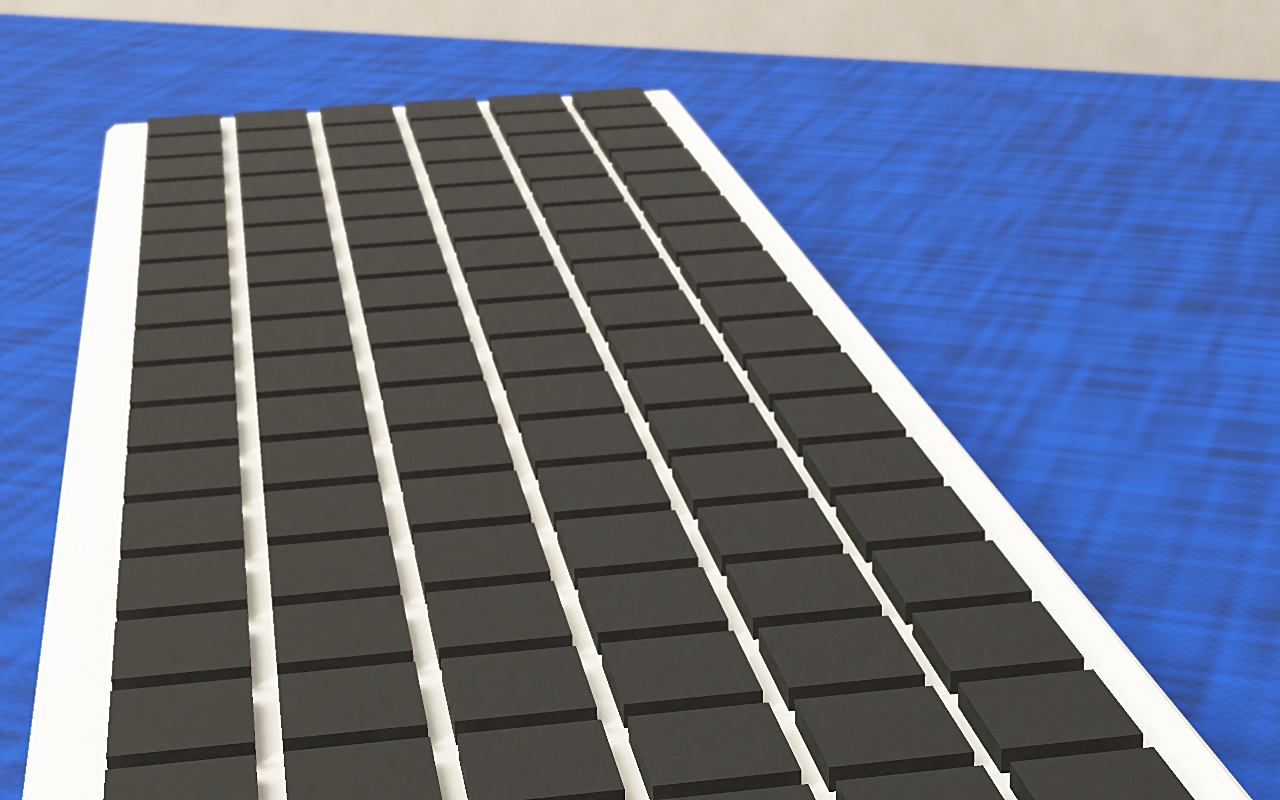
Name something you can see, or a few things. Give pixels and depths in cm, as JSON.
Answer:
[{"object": "keyboard", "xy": [532, 494], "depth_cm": 34.3}]

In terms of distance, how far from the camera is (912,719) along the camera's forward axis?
271 millimetres

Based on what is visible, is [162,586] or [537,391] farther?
[537,391]

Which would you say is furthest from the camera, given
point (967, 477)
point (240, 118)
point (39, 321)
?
point (240, 118)

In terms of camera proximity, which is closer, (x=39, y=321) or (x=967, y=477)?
(x=967, y=477)

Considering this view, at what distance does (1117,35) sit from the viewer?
2605mm

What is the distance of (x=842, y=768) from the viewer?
26.2 centimetres

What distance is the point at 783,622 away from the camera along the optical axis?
29.7 cm

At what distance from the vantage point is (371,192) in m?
0.486

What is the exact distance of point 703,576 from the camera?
12.13 inches

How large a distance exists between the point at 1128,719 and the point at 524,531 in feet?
0.291

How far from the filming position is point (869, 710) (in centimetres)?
27.3

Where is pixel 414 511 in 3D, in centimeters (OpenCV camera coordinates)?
(-3.0, 1.5, 33.0)

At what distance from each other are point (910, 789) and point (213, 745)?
7.6 cm

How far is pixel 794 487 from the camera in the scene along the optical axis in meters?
0.335

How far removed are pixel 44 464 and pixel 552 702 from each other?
149mm

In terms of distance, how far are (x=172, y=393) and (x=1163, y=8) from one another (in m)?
2.352

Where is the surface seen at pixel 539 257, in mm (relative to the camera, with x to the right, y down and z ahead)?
(-18, -25, 439)
